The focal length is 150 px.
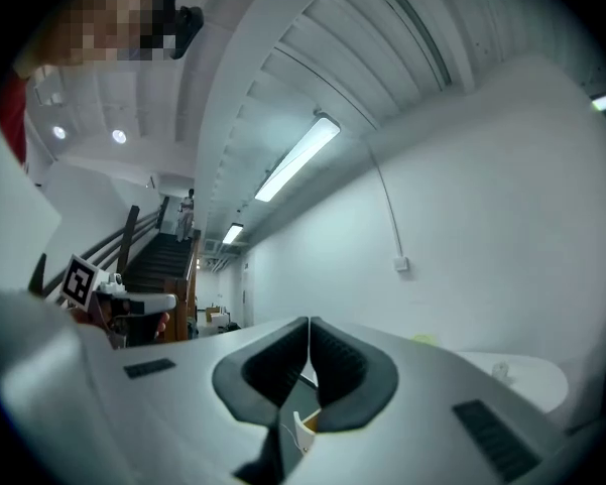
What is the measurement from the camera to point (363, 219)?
1.27m

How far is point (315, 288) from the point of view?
166.3 cm

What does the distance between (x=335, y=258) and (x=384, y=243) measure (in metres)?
0.53

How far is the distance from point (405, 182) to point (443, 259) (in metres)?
0.62

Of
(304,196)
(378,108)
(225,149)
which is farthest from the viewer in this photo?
(304,196)

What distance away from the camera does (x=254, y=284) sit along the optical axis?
3.29m

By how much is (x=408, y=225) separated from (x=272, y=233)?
230.3cm

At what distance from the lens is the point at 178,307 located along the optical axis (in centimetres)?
85.9

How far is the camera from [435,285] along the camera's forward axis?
746 mm

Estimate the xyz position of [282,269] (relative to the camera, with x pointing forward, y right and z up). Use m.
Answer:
(2.322, -0.313, -0.423)

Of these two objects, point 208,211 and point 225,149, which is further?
point 208,211

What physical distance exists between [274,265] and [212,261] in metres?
4.06

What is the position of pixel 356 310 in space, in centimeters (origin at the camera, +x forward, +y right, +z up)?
(119.7, 45.5, -58.0)

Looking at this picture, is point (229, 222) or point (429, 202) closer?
point (429, 202)

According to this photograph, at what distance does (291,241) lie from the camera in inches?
87.65

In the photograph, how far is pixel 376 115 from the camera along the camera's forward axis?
1087mm

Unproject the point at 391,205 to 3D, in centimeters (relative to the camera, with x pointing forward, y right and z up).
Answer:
(106.6, 69.1, 29.1)

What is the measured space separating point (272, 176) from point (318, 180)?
2.352 feet

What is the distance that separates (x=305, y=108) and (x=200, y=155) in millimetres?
1126

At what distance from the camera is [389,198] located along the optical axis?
3.557ft

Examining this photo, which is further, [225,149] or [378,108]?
[225,149]

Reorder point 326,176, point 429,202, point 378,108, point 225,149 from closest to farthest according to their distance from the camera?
point 429,202
point 378,108
point 225,149
point 326,176

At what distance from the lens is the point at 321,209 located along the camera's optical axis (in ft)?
5.84
